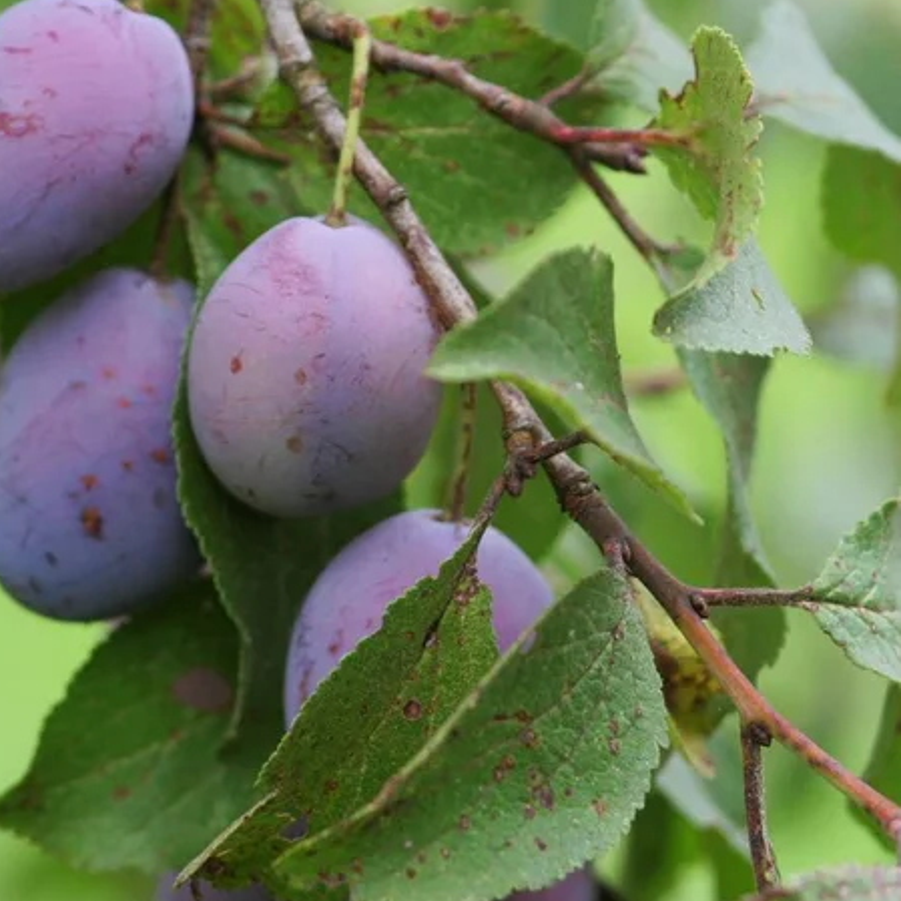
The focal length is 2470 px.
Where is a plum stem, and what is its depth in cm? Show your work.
Position in the image: (352, 125)
Edge pixels: (336, 223), (366, 29)
Size in the image = sqrt((366 - 336)**2 + (223 - 29)**2) = 196 px
Physical size ~ 2.6 cm
Depth = focal length * physical size / size in the image = 2470 * 2.6 / 196 = 32.8 cm
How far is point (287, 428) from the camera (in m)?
0.31
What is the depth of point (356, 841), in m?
0.28
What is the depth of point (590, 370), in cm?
28.0
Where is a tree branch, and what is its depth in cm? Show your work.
Position in the image: (757, 807)
Edge pixels: (749, 723), (765, 889)
Size in the image = sqrt((765 - 749)**2 + (889 - 723)**2) = 167 px
Physical size ~ 1.9 cm
Depth = focal length * physical size / size in the image = 2470 * 1.9 / 167 = 28.1 cm
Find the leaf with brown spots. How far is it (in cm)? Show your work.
Position in the image: (510, 771)
Edge pixels: (354, 899), (651, 655)
Size in the image = sqrt((651 - 354)**2 + (899 - 655)**2) = 384 px
Physical size ~ 4.4 cm
Depth = focal length * physical size / size in the image = 2470 * 4.4 / 384 = 28.3 cm
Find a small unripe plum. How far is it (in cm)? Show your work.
Position in the image: (89, 452)
Edge pixels: (65, 617), (113, 271)
Size in the image = sqrt((113 - 65)**2 + (617 - 271)**2) = 349 px
Physical size ~ 4.9 cm
Depth = focal length * physical size / size in the image = 2470 * 4.9 / 349 = 34.7 cm
